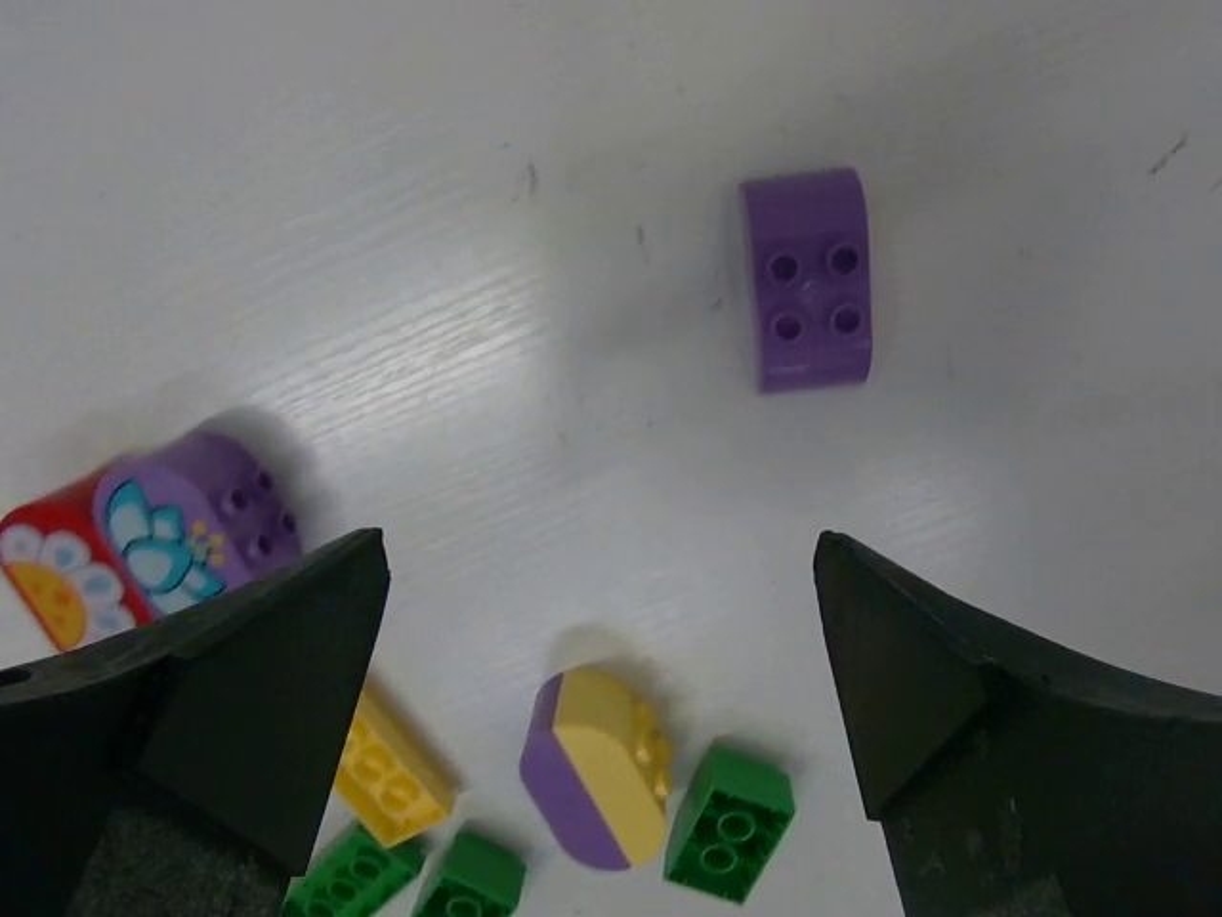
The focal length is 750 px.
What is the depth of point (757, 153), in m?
0.212
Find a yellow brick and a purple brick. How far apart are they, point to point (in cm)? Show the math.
Yellow brick: at (396, 791), depth ≈ 27.8 cm
Purple brick: at (808, 228), depth ≈ 19.8 cm
Gap across the image ≈ 23.0 cm
Depth gap = 27.8 − 19.8 = 8.0 cm
Straight-line distance = √(gap across the image² + depth gap²) = √(23.0² + 8.0²) = 24.4 cm
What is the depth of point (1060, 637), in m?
0.254
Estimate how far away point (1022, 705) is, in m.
0.073
